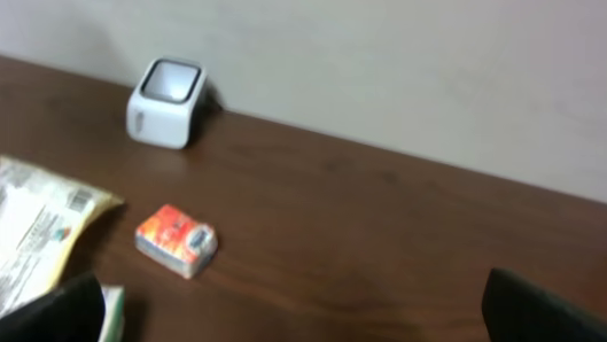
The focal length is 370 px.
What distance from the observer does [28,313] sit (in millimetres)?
69

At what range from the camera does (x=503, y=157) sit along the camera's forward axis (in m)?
0.631

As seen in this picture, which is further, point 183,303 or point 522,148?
point 522,148

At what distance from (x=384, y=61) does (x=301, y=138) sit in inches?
6.98

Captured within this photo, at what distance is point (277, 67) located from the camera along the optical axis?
0.594m

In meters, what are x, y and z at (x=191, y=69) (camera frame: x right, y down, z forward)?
(-0.168, -0.152, 0.549)

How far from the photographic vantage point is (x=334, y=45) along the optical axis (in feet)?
1.844

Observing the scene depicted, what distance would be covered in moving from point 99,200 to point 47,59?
0.431m

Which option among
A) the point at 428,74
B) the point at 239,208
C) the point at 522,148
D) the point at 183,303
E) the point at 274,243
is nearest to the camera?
the point at 183,303

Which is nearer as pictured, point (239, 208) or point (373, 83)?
point (239, 208)

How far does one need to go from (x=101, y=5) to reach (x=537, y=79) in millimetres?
674

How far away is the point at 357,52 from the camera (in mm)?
564

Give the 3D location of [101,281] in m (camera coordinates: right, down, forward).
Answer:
(-0.193, 0.106, 0.347)

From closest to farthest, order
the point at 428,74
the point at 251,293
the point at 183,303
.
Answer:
the point at 183,303 → the point at 251,293 → the point at 428,74

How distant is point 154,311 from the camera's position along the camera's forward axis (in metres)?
0.334

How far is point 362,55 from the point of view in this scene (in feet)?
1.856

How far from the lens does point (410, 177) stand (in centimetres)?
59.0

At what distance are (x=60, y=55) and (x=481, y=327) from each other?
2.469 ft

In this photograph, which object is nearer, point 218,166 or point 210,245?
point 210,245

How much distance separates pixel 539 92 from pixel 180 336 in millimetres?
579

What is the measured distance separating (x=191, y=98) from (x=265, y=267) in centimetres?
26.7

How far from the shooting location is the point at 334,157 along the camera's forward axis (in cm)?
59.3

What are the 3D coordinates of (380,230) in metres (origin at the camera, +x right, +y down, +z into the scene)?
(0.098, 0.076, 0.482)
